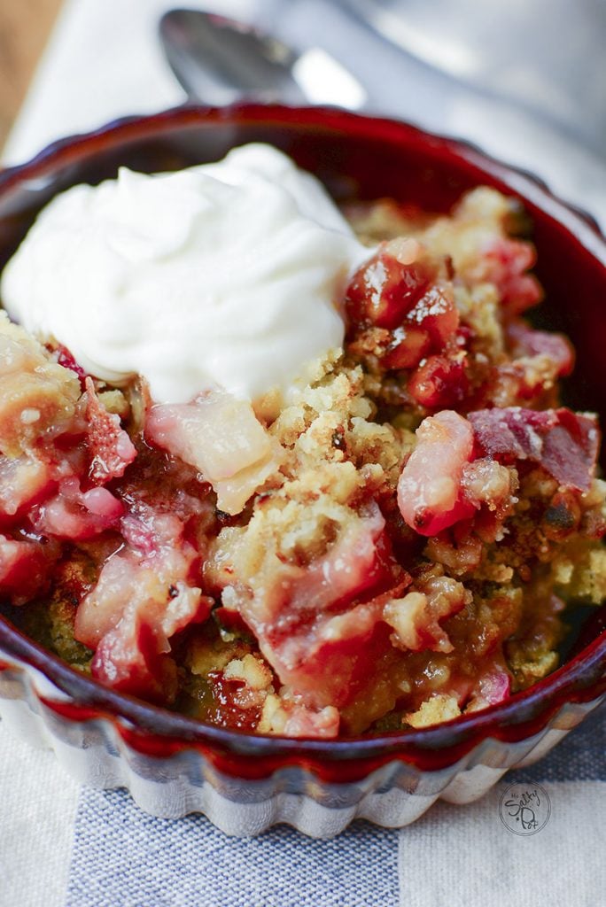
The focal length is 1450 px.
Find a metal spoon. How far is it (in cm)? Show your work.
Location: (250, 64)
Endpoints: (160, 40), (364, 96)
Size in pixels = sqrt((364 - 160)^2 + (96 - 40)^2) = 212 px
Real size ≈ 5.6 cm
Depth = focal length * real size / size in pixels = 1450 * 5.6 / 212 = 38.3 cm
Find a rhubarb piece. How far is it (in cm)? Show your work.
Location: (540, 441)
Endpoints: (469, 420), (597, 455)
Size in pixels = sqrt((597 - 469)^2 + (455 - 420)^2) = 133 px
Real size ≈ 2.4 cm
Depth = focal length * real size / size in pixels = 1450 * 2.4 / 133 = 26.2 cm
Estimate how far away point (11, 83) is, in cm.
43.2
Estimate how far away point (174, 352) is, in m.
0.263
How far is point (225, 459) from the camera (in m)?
0.254
